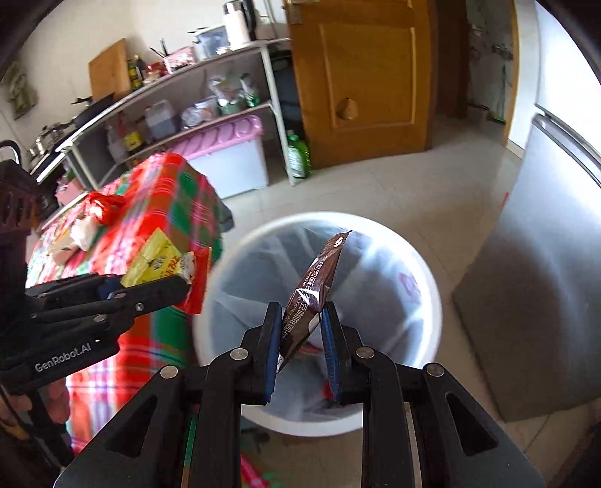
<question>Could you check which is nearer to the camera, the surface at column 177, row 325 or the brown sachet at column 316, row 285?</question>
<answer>The brown sachet at column 316, row 285.</answer>
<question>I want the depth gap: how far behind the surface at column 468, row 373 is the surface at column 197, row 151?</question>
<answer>46.4 centimetres.</answer>
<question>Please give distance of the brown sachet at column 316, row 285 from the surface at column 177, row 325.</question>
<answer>18.6 centimetres.</answer>
